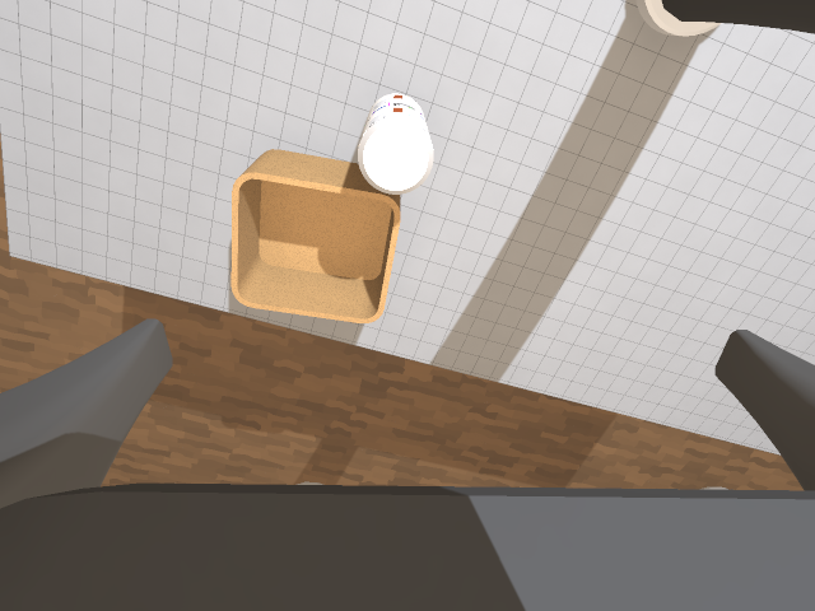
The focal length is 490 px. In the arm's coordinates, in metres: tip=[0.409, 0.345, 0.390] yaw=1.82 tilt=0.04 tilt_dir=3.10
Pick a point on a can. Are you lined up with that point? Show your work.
Can: pixel (395, 145)
Going straight down, the gripper lands at: (408, 92)
Offset right in the image: about -0.011 m
Offset up in the image: about -0.019 m
Image right, in the arm's axes = (cos(yaw), sin(yaw)) = (cos(1.82), sin(1.82)) = (-0.247, 0.969)
Image up, in the arm's axes = (-sin(yaw), cos(yaw)) = (-0.969, -0.247)
Move = offset right * image right + offset up * image up = -0.011 * (-0.247, 0.969) + (-0.019) * (-0.969, -0.247) = (0.021, -0.006) m
Target = tip + move = (0.409, 0.345) + (0.021, -0.006) = (0.430, 0.339) m
Length of the move = sqrt(0.021^2 + (-0.006)^2) = 0.022 m
Lined up (within 0.02 m)? 0.022 >= 0.02, so no
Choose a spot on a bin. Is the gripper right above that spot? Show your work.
Bin: pixel (312, 238)
Going straight down, the gripper lands at: (408, 92)
Offset right in the image: about -0.096 m
Offset up in the image: about -0.141 m
Image right, in the arm's axes = (cos(yaw), sin(yaw)) = (cos(1.82), sin(1.82)) = (-0.247, 0.969)
Image up, in the arm's axes = (-sin(yaw), cos(yaw)) = (-0.969, -0.247)
Move = offset right * image right + offset up * image up = -0.096 * (-0.247, 0.969) + (-0.141) * (-0.969, -0.247) = (0.160, -0.058) m
Target = tip + move = (0.409, 0.345) + (0.160, -0.058) = (0.569, 0.287) m
Length of the move = sqrt(0.160^2 + (-0.058)^2) = 0.170 m
Lined up (within 0.02 m)? 0.170 >= 0.02, so no
